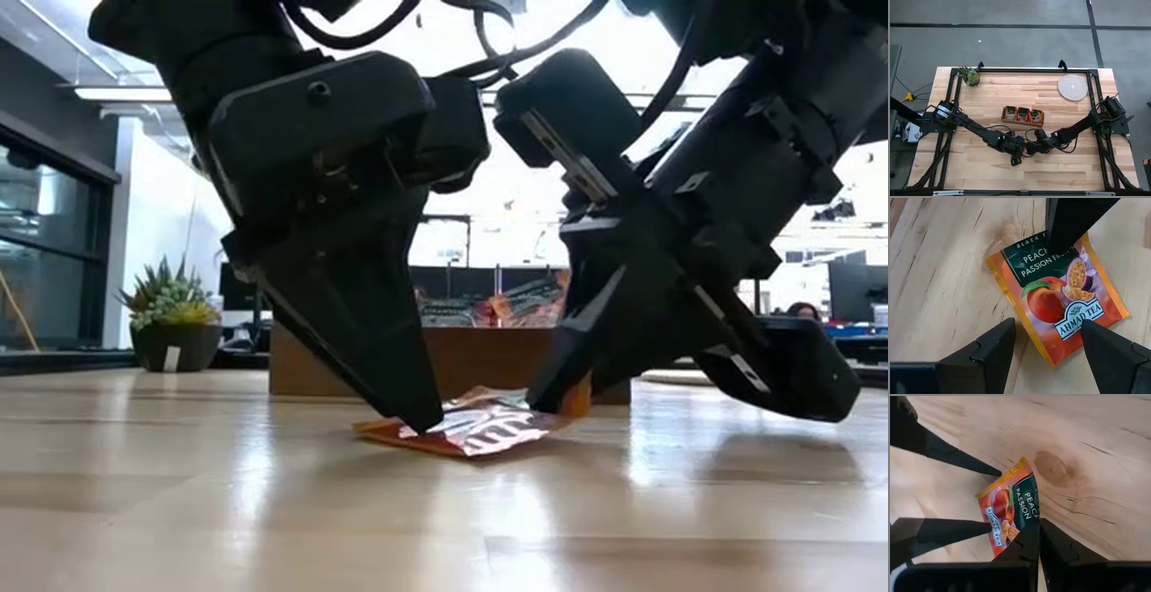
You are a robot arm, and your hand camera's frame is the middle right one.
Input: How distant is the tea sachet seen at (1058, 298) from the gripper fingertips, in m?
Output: 0.021 m
